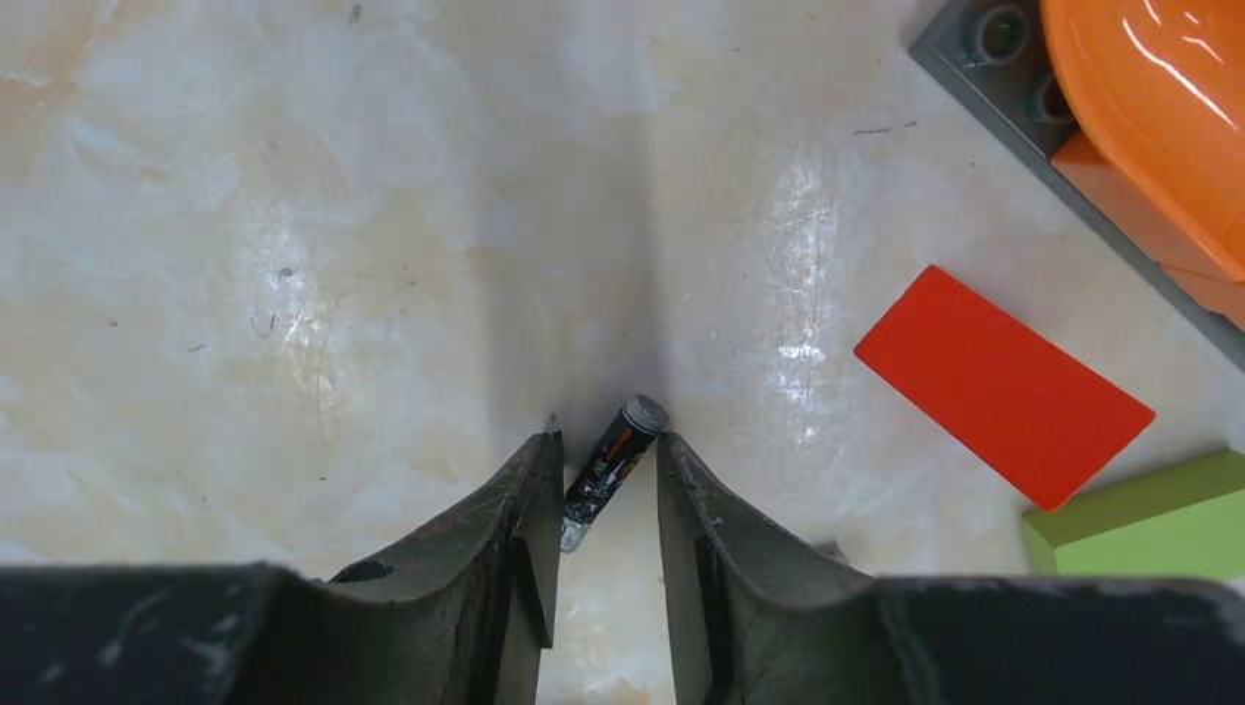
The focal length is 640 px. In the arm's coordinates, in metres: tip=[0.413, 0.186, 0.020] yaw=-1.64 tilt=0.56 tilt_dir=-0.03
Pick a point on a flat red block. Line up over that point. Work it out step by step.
Flat red block: pixel (1003, 385)
Spot straight below the gripper: (606, 444)
Offset right in the picture: about 0.080 m
Offset up in the picture: about 0.023 m
Picture right, in the arm's axes = (cos(yaw), sin(yaw)) = (cos(-1.64), sin(-1.64)) = (-0.069, -0.998)
Picture up, in the arm's axes = (-sin(yaw), cos(yaw)) = (0.998, -0.069)
Move = offset right * picture right + offset up * picture up = 0.080 * (-0.069, -0.998) + 0.023 * (0.998, -0.069) = (0.017, -0.081) m
New position = tip + move = (0.413, 0.186) + (0.017, -0.081) = (0.430, 0.105) m
Length of the move = sqrt(0.017^2 + (-0.081)^2) = 0.083 m
Lined up before moving (within 0.02 m)? 0.083 >= 0.02, so no
